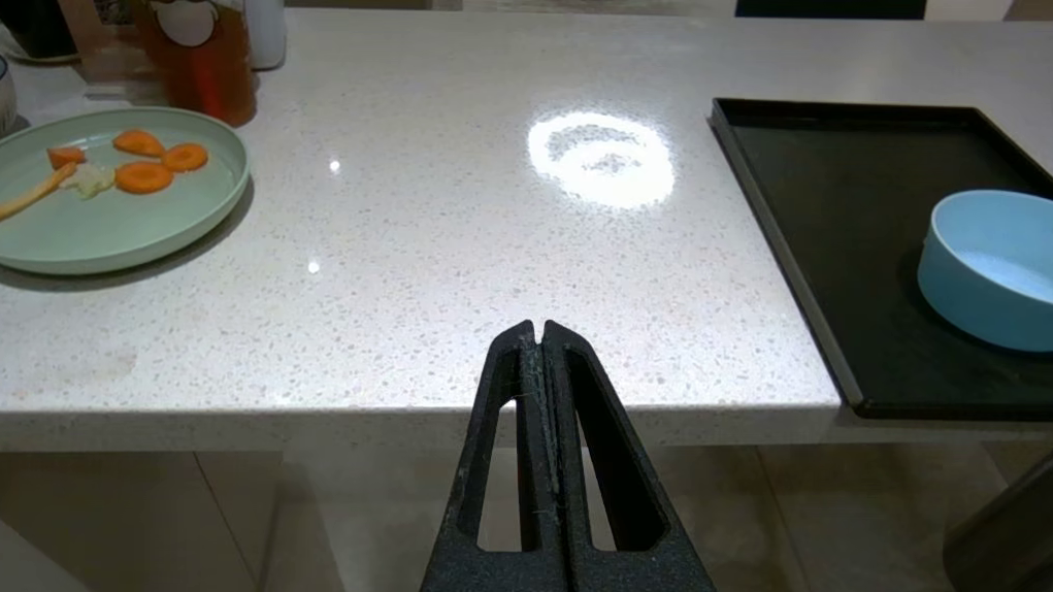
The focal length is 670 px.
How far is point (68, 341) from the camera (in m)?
0.39
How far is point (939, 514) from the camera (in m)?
1.34
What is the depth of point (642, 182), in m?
0.53
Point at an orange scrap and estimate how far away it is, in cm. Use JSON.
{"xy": [143, 176], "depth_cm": 49.0}
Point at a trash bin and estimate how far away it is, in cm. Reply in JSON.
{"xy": [1046, 548], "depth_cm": 105.3}
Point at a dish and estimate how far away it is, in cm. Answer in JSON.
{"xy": [74, 235], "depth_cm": 45.0}
